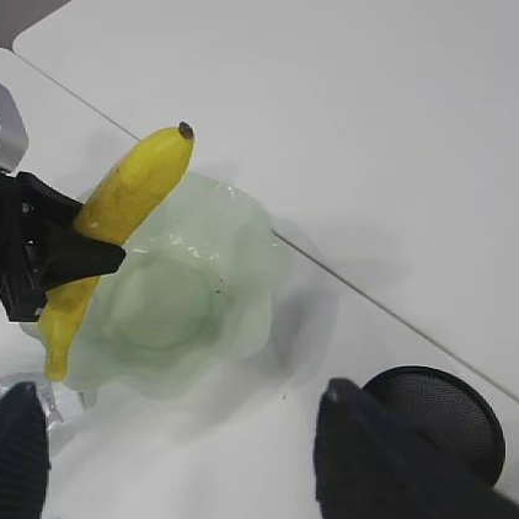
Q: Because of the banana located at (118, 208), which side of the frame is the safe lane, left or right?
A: right
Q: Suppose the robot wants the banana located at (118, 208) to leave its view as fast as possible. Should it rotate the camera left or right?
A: right
